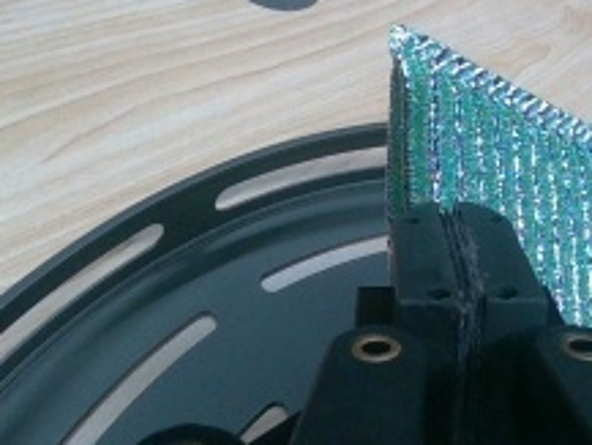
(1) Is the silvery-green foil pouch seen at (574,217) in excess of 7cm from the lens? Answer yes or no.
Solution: yes
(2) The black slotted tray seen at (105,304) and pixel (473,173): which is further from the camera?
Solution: the black slotted tray seen at (105,304)
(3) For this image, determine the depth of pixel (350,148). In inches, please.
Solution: 9.0in
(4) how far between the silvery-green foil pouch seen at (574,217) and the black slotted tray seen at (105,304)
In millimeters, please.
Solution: 151mm
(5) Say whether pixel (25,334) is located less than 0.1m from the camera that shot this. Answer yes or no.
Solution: no
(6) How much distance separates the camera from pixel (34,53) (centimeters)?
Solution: 26.9cm
